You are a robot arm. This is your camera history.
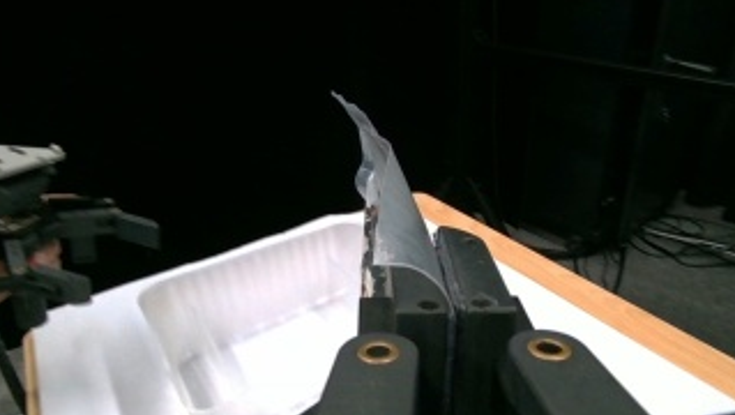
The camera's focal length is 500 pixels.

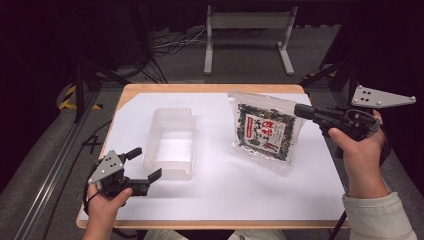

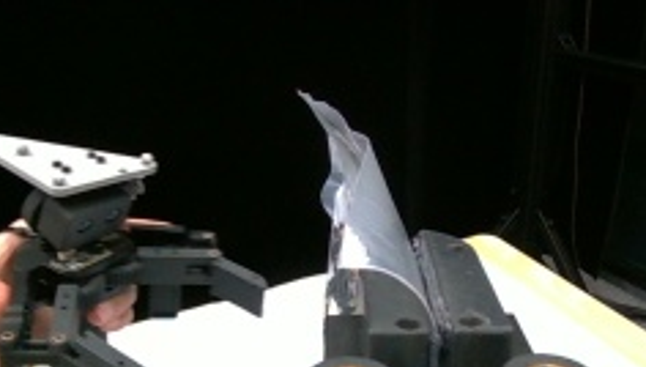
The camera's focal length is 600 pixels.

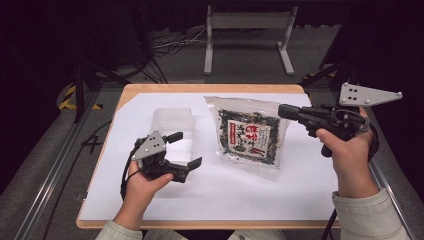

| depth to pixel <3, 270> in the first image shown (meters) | 0.38 |
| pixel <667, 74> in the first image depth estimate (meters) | 1.07 |
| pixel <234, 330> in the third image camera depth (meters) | 0.62 |
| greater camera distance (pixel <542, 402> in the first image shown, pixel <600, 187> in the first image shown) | pixel <600, 187> in the first image shown |
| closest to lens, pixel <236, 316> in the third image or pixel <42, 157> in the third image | pixel <42, 157> in the third image |
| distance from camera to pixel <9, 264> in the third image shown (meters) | 0.33 |
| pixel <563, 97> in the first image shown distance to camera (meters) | 1.68 |
